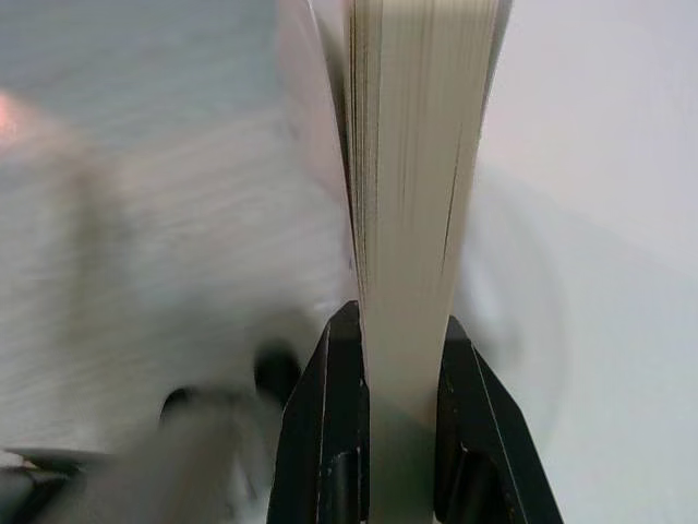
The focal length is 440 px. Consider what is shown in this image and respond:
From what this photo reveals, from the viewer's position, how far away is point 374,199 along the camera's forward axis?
6.3 cm

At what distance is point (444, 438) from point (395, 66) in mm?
57

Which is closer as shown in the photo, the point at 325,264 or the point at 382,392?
the point at 382,392

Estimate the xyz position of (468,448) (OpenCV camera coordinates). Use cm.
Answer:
(1.7, 2.8, 6.3)

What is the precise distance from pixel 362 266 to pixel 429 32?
0.032 meters

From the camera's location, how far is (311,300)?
67.6 cm

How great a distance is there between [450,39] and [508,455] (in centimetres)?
5.7

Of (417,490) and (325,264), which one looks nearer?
(417,490)

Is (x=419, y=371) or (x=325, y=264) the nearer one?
(x=419, y=371)

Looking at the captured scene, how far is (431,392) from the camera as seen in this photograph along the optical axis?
73 millimetres

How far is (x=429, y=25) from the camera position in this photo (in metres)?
0.055

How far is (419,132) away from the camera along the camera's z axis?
60 millimetres

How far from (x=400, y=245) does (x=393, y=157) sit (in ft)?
0.041

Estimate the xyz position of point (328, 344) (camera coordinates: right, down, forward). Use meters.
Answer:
(-0.004, 0.016, 0.078)

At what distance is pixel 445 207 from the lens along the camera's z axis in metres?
0.064

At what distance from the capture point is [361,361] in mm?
74

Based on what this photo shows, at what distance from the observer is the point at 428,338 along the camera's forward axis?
0.069 m
